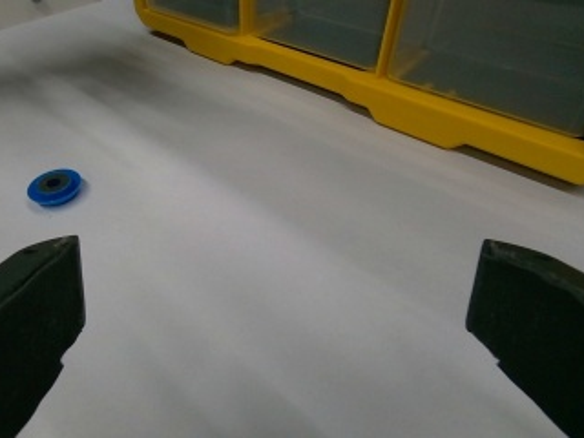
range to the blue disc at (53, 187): 0.22 m
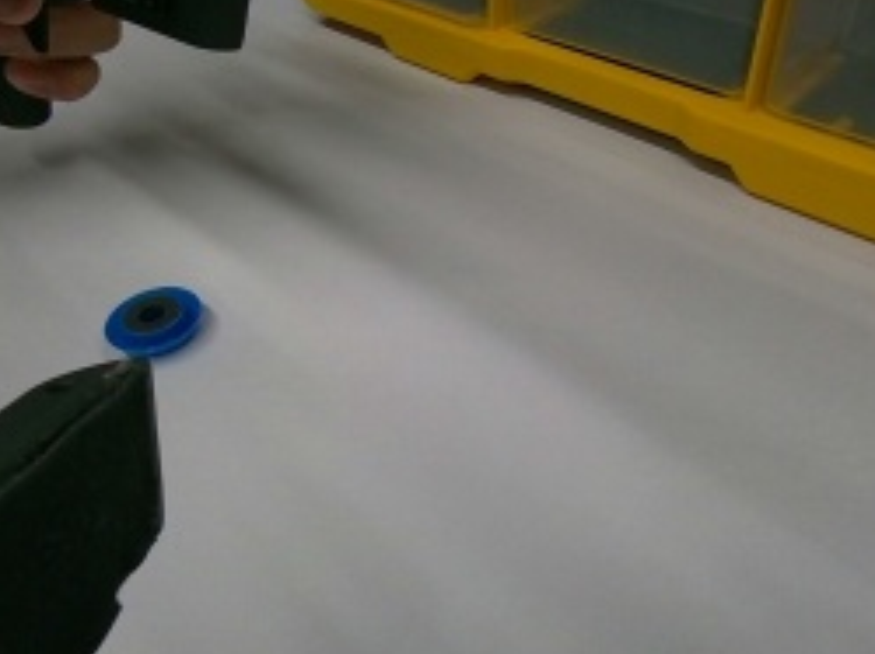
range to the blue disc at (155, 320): 0.23 m
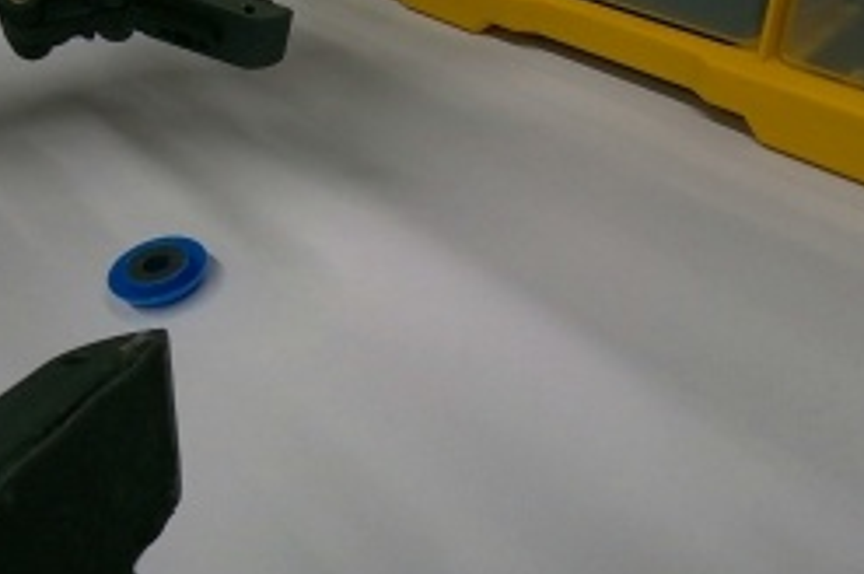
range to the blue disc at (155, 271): 0.23 m
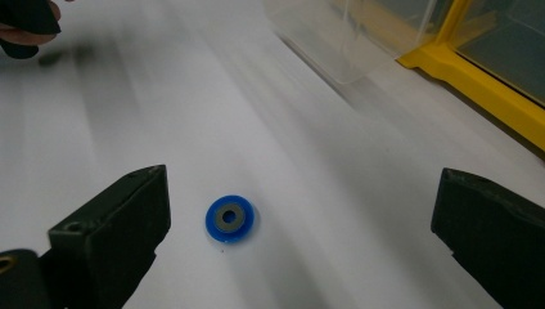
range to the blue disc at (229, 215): 0.17 m
